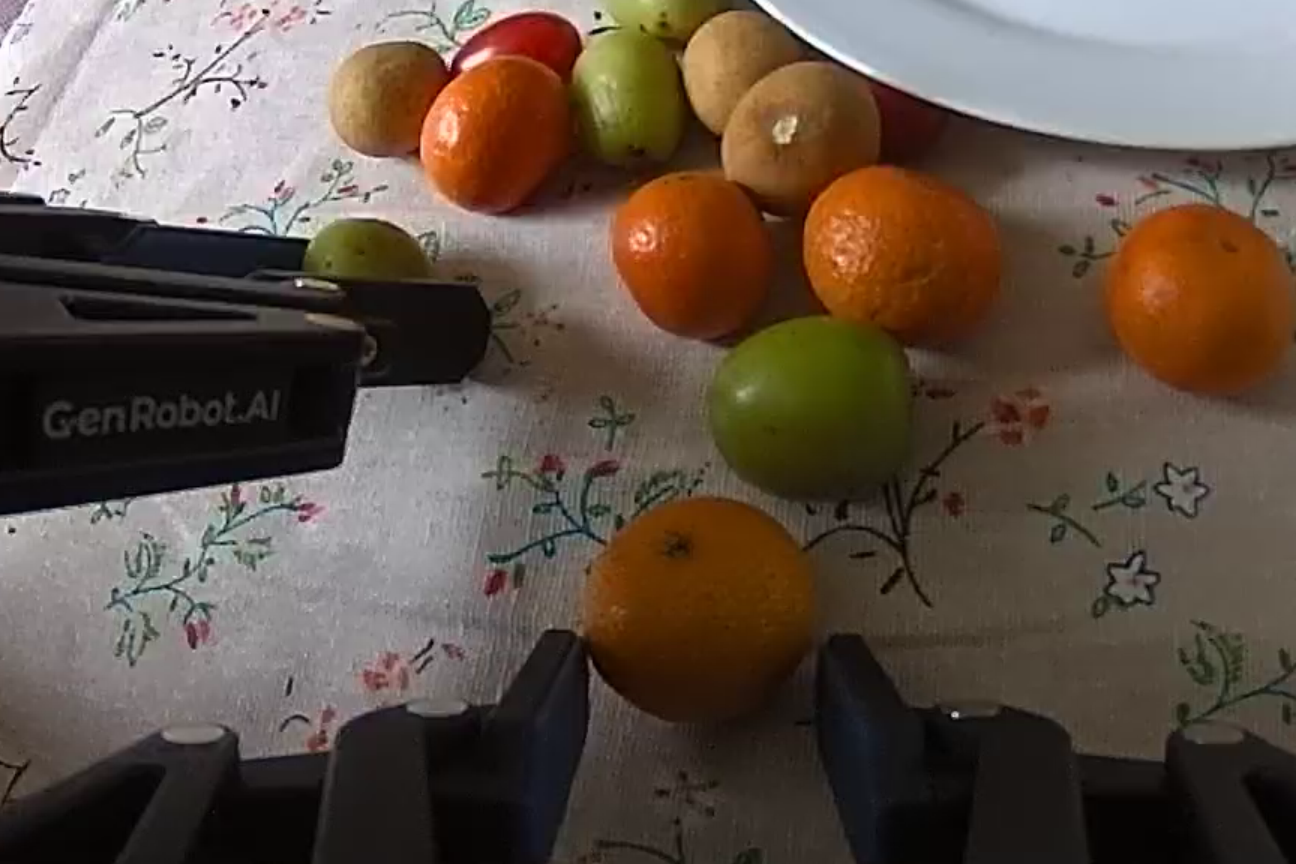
### If the orange at [1200, 291] is towed to the right on screen, is it being pulled toward the green fruit at [807, 407]?
(A) yes (B) no
B

### If a marble started at the orange at [1200, 291] and rolled straight toward the right edge of the photo, would it cross the photo's centre line?
(A) no (B) yes
A

